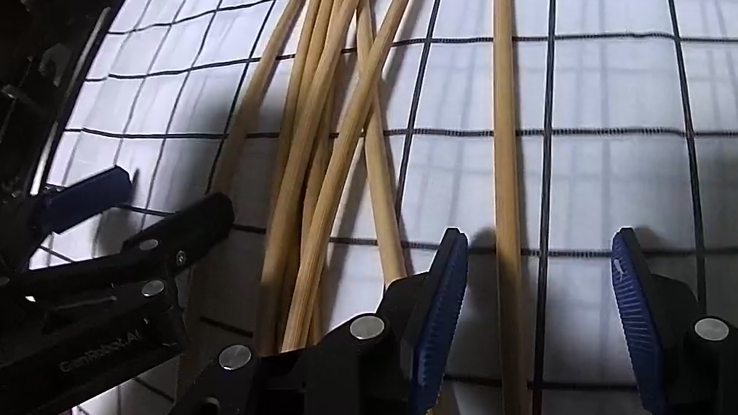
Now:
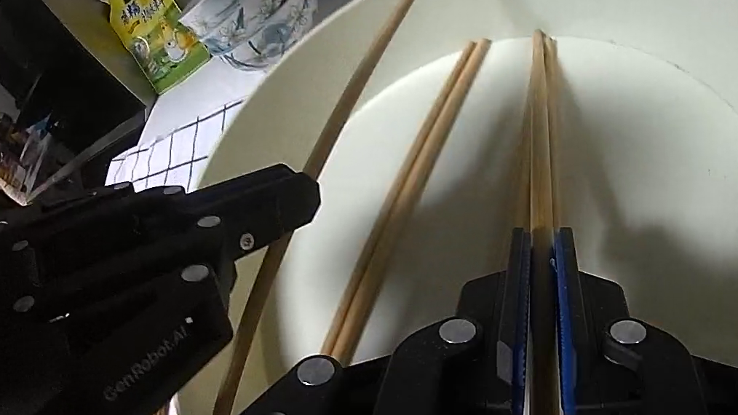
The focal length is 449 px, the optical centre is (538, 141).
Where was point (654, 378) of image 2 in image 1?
on the gripper
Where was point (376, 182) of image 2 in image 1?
out of view
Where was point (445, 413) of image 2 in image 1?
on the gripper
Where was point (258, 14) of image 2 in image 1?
out of view
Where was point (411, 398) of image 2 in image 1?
on the gripper
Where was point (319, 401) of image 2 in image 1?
on the gripper
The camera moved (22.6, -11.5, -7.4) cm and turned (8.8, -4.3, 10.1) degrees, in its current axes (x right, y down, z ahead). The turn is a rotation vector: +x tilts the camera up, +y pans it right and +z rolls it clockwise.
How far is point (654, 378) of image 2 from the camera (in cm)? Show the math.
In image 1: it moves with the camera, so can't triangulate
Depth: about 6.5 cm
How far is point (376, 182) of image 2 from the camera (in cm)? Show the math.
In image 1: out of view, so can't triangulate
Depth: about 22.3 cm
